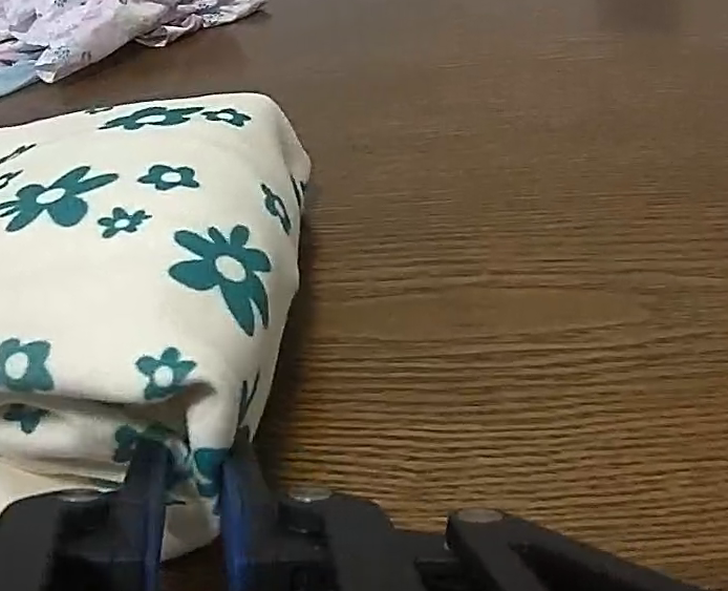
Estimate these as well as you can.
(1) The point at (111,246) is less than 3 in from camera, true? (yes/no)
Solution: No
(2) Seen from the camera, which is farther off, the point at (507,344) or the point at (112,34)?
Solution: point at (112,34)
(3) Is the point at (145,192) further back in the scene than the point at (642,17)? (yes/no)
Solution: No
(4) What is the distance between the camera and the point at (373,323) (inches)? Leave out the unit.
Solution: 9.2
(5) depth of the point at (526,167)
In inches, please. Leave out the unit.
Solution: 11.8
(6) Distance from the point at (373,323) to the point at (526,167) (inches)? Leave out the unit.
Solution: 4.2
